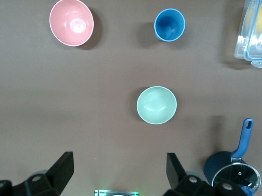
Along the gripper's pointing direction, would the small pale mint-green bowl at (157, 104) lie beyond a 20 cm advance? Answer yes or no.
Yes
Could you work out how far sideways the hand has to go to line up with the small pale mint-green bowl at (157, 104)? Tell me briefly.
Maybe 10.6 cm right.
